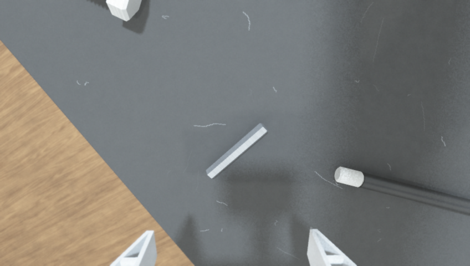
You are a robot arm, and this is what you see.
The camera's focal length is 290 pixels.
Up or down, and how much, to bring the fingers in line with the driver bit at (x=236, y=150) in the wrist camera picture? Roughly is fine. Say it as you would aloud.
fourteen millimetres up
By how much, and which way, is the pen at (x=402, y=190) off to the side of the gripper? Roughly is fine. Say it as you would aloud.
ninety-eight millimetres to the right
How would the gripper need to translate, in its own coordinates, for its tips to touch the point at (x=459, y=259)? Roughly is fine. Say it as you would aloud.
one hundred fifty-three millimetres to the right, then sixty-nine millimetres down, then fifty-seven millimetres forward
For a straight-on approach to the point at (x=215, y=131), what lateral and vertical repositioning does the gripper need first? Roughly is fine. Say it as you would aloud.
nine millimetres to the left, then twenty-three millimetres up
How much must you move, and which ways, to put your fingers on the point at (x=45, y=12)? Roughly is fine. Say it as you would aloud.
ninety-one millimetres to the left, then eighty-five millimetres up, then sixty-five millimetres forward
